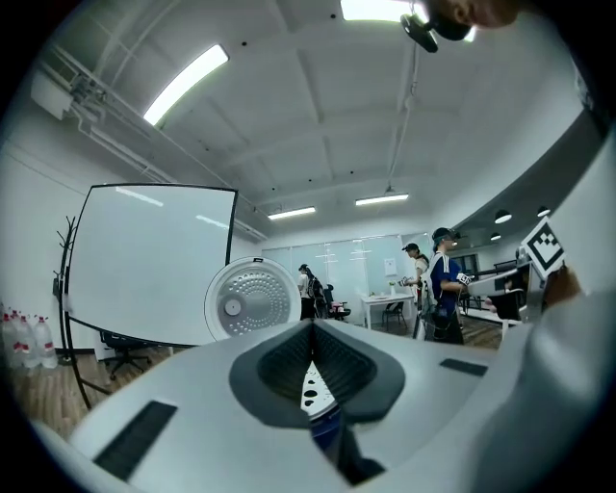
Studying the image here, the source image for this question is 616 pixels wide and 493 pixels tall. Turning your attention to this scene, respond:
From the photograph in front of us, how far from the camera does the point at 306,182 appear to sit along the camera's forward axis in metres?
3.708

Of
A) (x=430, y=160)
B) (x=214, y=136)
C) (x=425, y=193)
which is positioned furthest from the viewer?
(x=425, y=193)

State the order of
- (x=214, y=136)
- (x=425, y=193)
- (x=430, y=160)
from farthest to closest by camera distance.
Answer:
(x=425, y=193) → (x=430, y=160) → (x=214, y=136)

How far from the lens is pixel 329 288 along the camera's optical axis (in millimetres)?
3741

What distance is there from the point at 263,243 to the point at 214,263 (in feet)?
14.377

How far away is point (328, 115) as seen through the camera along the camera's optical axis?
1.959 metres

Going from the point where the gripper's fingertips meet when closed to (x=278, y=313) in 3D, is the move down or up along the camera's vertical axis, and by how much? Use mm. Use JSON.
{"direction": "down", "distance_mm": 132}

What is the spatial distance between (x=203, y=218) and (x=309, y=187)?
11.209 feet

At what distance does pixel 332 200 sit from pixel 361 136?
6.872 feet

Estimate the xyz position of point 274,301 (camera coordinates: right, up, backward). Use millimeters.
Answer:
(-96, -152, -397)

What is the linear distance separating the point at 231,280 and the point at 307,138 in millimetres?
3034

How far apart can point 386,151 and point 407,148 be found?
0.492 m

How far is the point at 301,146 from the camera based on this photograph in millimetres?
2617

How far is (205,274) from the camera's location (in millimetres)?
636

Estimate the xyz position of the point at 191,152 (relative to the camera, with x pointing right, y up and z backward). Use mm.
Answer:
(-2513, 2070, -2258)

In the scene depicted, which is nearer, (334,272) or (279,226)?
(334,272)

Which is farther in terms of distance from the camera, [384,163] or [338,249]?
[338,249]

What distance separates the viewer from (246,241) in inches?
173.74

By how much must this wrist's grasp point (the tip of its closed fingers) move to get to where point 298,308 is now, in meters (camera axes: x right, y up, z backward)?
(-0.037, -0.129, -0.313)

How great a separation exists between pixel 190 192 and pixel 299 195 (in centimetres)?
342.2

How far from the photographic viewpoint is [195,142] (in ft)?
6.835

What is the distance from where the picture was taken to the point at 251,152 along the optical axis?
100.11 inches

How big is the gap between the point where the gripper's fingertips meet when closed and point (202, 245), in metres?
0.787

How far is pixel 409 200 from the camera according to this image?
12.761 ft

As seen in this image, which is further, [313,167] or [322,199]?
[322,199]

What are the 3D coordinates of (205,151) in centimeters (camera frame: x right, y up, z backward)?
(-218.8, 207.6, -235.9)

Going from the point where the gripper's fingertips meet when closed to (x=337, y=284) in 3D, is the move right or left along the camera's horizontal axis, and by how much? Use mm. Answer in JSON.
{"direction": "right", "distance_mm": 795}
